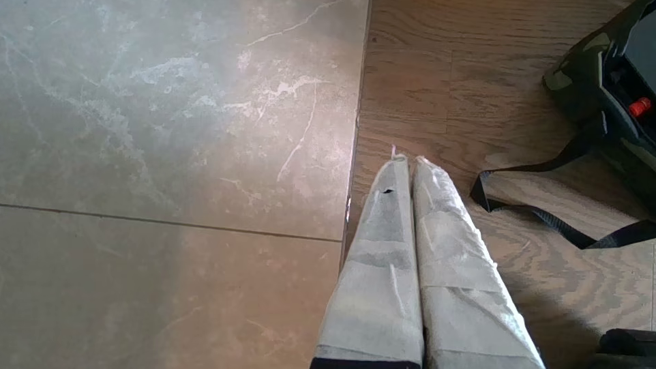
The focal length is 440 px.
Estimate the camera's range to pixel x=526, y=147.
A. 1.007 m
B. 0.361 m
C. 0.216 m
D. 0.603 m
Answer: D
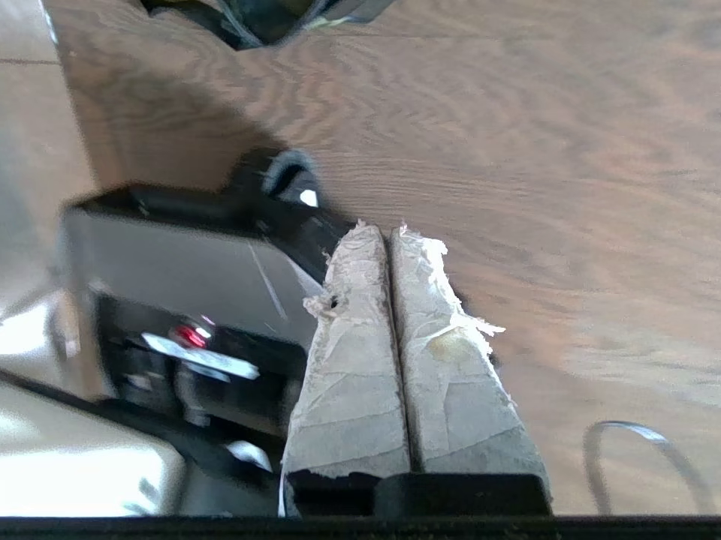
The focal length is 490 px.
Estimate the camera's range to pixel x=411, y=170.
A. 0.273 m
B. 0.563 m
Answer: B
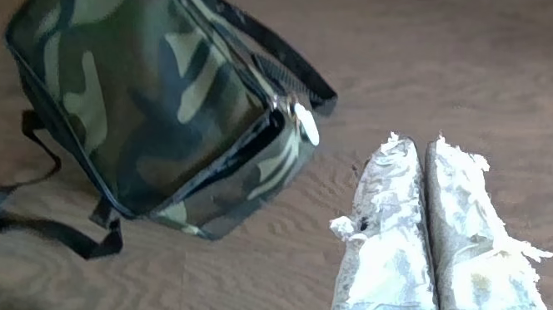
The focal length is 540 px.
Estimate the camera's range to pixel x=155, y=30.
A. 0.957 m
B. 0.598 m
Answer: B
